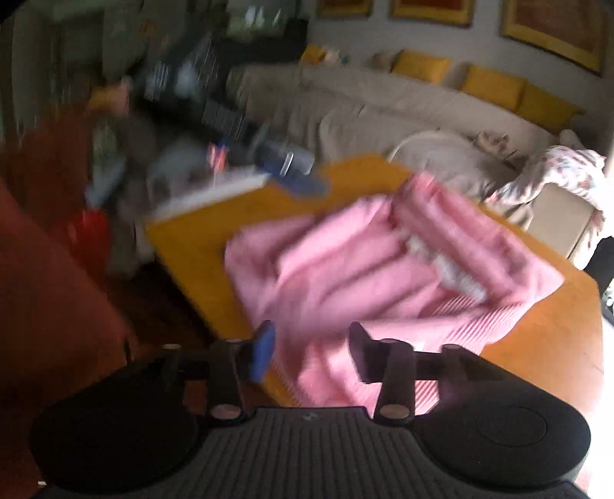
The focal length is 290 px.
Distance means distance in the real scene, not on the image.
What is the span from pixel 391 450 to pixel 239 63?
2.691m

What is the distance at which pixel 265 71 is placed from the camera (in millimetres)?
2004

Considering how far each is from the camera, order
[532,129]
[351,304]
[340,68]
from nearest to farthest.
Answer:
[351,304]
[532,129]
[340,68]

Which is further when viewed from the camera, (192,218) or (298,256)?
(192,218)

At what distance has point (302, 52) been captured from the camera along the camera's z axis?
7.387 ft

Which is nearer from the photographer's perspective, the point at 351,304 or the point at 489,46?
the point at 351,304

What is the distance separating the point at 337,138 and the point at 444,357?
1431 mm

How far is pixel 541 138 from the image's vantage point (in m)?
1.003

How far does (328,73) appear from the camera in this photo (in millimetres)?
1974

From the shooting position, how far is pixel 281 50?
2153 millimetres

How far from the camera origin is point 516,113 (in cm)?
114.1

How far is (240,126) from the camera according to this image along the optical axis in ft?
0.562

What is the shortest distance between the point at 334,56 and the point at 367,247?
7.689 feet

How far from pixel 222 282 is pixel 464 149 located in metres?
1.262

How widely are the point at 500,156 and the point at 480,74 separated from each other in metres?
0.620

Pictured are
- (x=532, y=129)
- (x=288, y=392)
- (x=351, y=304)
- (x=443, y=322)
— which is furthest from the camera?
(x=532, y=129)

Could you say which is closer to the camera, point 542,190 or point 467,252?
point 467,252

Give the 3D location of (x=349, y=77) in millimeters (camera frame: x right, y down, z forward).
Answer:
(299, -1397, 1851)

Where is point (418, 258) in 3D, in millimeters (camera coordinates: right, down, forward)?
(119, -2, 298)

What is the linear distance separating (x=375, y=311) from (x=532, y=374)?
0.181 metres

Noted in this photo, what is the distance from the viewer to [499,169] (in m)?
1.005

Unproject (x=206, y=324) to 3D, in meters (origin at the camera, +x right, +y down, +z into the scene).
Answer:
(-0.089, 0.055, 0.231)

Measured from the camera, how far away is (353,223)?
32.5 cm
